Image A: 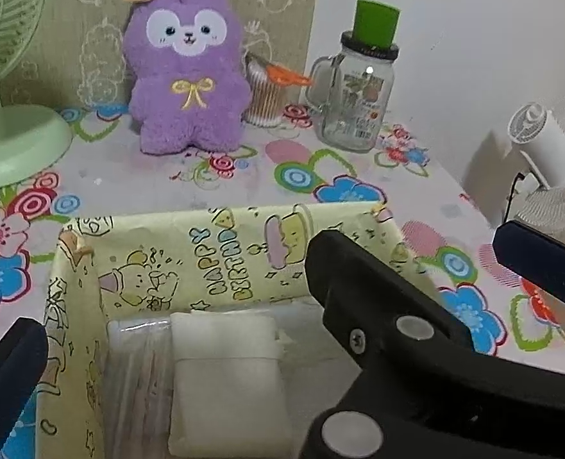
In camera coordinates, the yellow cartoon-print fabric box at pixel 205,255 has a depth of 224 mm.
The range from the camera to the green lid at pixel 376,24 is 398 mm.
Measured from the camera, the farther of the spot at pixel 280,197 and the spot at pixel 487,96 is the spot at pixel 487,96.
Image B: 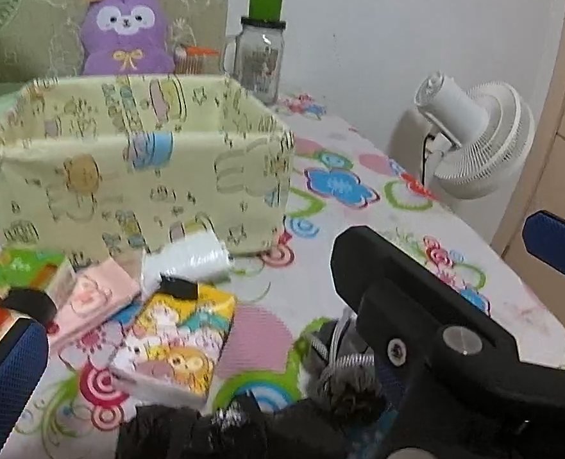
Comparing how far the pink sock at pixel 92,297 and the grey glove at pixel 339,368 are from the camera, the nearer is the grey glove.
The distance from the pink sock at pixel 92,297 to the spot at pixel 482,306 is 290 mm.
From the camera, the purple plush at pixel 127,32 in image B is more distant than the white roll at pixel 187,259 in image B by 254 mm.
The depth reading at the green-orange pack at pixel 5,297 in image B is 171 mm.
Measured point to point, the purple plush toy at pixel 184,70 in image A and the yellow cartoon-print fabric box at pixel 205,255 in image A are 249 mm apart.
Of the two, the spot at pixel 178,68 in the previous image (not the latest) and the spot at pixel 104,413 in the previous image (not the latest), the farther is the spot at pixel 178,68 in the previous image (not the latest).
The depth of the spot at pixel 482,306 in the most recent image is 292 mm.
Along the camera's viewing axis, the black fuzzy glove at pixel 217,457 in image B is 132 mm out.
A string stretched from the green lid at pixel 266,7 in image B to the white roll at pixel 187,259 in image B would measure 459 mm.
